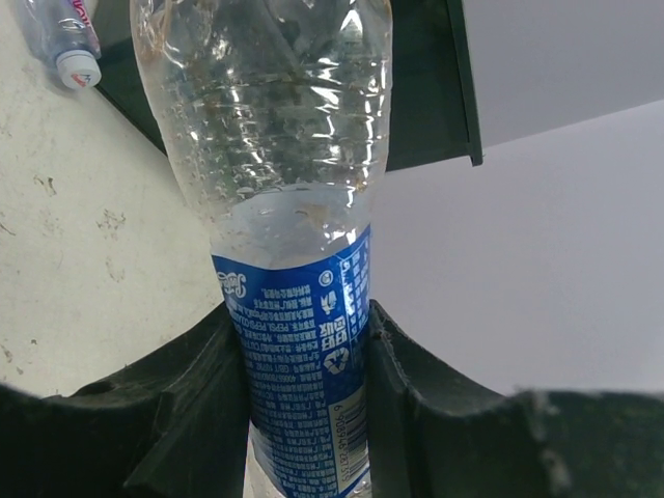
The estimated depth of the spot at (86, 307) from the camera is 36.5 cm.
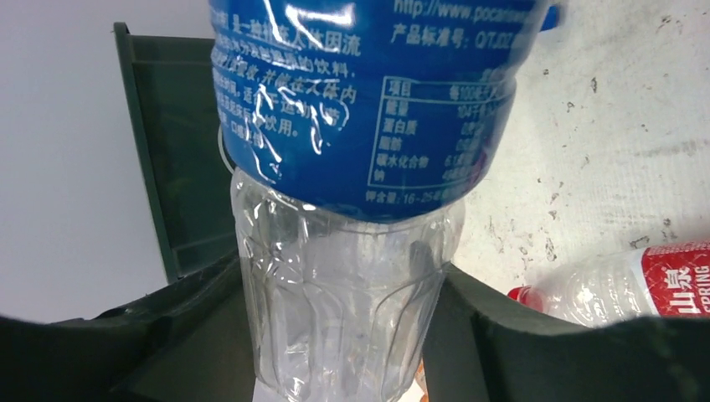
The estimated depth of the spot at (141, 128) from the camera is 39.8 cm.
